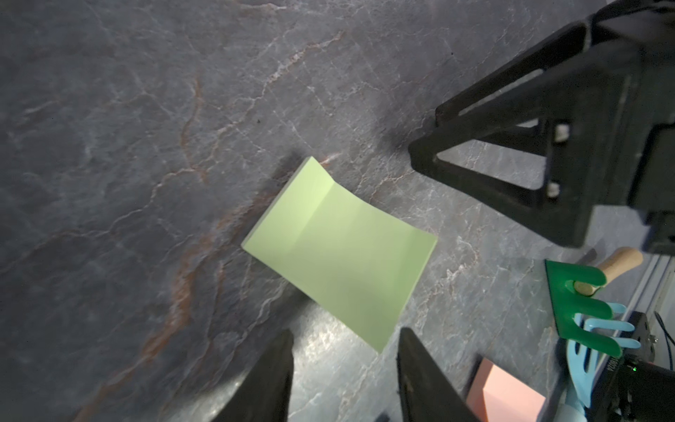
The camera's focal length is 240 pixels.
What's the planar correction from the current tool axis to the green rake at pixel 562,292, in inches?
The gripper should go 8.0 in right and 2.9 in down.
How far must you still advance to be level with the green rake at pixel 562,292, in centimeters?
9.9 cm more.
